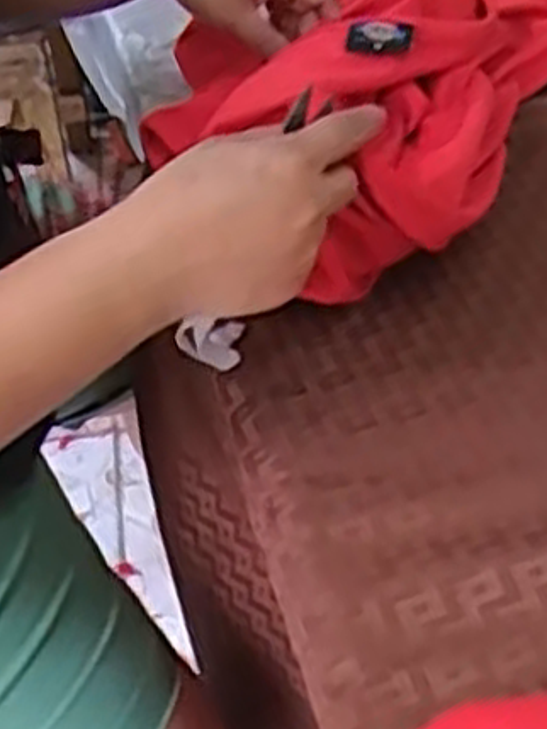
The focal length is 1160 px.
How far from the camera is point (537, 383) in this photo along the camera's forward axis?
0.598 metres

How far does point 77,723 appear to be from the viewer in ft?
2.211

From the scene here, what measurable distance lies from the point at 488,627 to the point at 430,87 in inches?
13.84

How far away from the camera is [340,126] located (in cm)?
52.5

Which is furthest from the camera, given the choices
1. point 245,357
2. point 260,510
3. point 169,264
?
point 245,357

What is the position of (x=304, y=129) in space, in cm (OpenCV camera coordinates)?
(1.4, -10.4, 50.9)

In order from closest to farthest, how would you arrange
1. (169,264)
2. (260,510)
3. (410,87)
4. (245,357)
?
(169,264) → (260,510) → (245,357) → (410,87)

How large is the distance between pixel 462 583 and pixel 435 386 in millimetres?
119

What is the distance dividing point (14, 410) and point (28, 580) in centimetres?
22.2

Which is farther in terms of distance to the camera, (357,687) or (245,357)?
(245,357)

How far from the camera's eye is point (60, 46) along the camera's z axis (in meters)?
1.606

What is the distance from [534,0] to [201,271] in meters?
0.471

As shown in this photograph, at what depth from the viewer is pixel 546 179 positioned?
28.16 inches

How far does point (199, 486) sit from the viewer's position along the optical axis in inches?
29.46

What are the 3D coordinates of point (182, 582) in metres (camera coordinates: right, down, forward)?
(-0.060, 0.143, 0.793)

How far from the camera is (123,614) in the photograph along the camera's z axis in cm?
72.0

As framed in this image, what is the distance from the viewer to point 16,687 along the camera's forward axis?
2.206 ft

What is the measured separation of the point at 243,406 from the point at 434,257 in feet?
0.477

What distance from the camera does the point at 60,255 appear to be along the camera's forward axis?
1.614ft

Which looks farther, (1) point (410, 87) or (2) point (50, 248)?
(1) point (410, 87)

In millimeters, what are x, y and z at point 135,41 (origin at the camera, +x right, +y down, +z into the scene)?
(-104, -241, 852)

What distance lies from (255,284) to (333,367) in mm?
110
